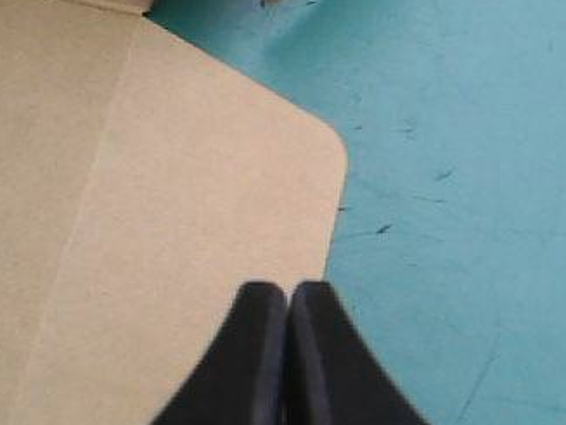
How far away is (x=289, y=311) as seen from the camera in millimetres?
110

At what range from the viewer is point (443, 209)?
0.337 meters

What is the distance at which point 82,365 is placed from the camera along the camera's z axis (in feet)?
1.057

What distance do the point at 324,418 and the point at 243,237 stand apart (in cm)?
24.7

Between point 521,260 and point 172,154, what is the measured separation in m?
0.142

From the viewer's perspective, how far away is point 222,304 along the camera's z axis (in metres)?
0.327

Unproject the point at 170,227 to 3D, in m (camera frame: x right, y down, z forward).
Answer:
(-0.044, 0.006, 0.333)

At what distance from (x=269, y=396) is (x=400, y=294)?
244mm

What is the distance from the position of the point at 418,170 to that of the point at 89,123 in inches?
5.22

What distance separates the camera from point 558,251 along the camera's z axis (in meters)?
0.336

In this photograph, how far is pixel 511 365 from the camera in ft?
1.073

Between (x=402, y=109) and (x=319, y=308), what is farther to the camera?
(x=402, y=109)

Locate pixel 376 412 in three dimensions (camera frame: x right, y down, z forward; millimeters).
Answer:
(9, 20, 87)

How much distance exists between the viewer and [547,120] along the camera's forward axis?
346mm

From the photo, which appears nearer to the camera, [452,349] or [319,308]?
[319,308]

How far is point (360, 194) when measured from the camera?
33.8 centimetres

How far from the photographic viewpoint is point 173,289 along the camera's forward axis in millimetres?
328

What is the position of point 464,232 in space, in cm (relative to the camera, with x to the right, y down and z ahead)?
(7.1, 0.7, 33.6)

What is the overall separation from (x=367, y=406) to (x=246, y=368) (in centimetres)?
1.4

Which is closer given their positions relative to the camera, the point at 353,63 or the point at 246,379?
the point at 246,379

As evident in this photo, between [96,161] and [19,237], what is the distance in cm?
4.1
